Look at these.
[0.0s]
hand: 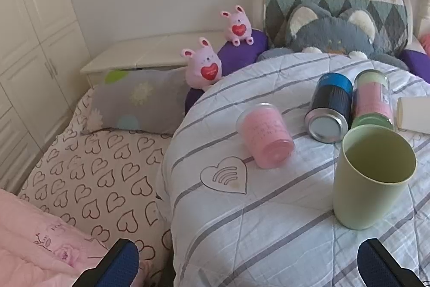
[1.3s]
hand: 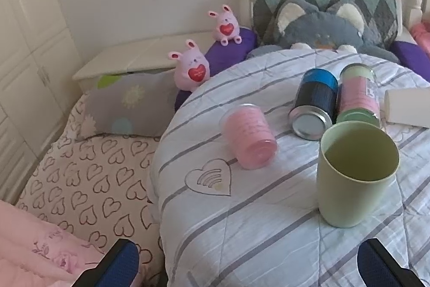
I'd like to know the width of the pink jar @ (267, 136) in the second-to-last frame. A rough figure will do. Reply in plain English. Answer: Close to 6 cm.
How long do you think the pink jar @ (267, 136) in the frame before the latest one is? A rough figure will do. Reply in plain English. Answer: 9 cm, roughly.
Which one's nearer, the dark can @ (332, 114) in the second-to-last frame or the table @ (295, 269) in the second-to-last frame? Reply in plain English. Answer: The table is nearer the lens.
